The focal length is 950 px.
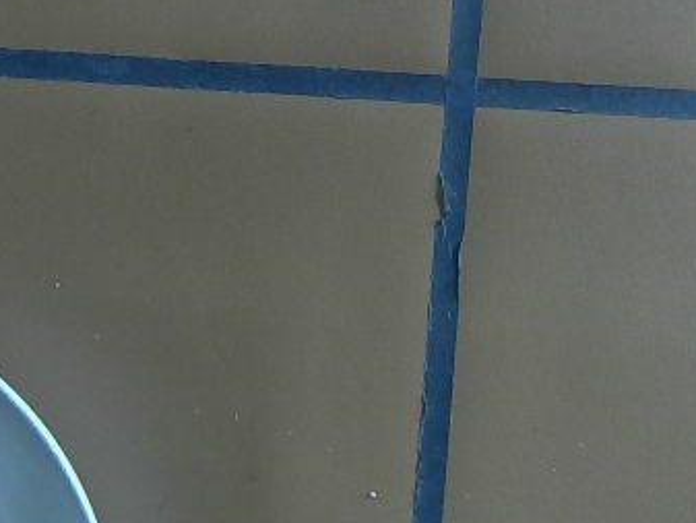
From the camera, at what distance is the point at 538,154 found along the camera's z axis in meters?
0.328

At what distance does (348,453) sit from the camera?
33.5 cm

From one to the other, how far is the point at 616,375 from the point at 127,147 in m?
0.187

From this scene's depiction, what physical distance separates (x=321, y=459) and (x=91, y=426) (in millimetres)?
82

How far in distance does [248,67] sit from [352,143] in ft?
0.146

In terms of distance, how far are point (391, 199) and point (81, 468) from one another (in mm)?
145

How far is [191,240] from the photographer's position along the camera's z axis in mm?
332

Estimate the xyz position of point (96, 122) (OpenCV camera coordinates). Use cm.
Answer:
(-8.8, -4.8, 33.1)

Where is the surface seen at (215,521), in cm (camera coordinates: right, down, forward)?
(-4.7, 9.1, 33.7)

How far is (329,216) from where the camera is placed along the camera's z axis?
0.331 metres

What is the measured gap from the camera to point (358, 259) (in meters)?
0.331

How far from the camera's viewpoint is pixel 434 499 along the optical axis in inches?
13.17

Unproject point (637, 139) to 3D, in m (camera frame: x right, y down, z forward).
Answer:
(0.099, -0.042, 0.327)

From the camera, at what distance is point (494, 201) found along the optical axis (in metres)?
0.329

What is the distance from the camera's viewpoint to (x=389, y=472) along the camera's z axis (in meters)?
0.334

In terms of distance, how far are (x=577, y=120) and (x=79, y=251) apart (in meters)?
0.178

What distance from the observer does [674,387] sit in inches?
13.03

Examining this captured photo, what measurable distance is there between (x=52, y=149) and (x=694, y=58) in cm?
22.3
